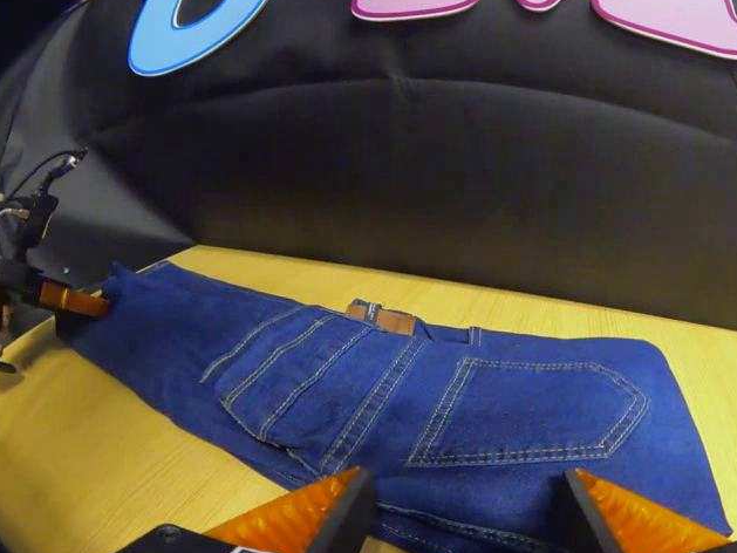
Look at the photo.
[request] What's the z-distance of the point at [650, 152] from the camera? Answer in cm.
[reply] Depth: 24.6 cm.
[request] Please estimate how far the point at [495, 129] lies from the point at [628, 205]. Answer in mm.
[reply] About 150 mm, straight-line.
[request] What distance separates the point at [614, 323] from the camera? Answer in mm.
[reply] About 326 mm from the camera.
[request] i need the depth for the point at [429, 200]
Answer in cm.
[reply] Maybe 38.4 cm.
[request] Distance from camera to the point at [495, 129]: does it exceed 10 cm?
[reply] yes
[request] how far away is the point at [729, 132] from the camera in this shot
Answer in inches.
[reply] Looks like 7.5 in.
